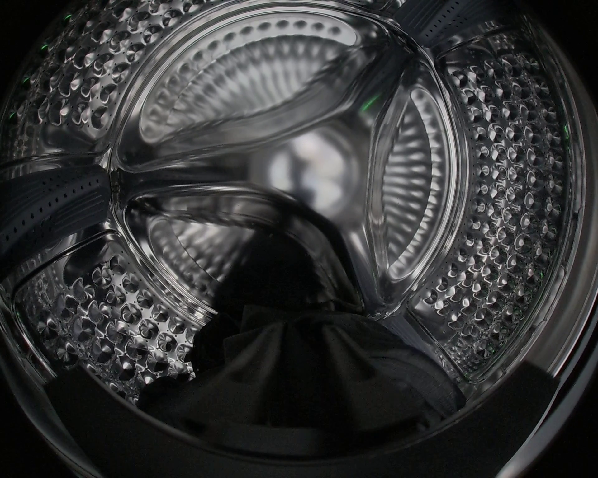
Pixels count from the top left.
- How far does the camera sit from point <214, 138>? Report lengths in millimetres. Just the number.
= 130
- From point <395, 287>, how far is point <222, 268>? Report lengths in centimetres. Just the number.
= 24
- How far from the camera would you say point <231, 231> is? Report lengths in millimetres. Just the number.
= 168
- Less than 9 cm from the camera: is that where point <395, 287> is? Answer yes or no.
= no
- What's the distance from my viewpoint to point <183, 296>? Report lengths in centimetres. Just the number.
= 19
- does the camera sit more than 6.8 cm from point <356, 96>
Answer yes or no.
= yes
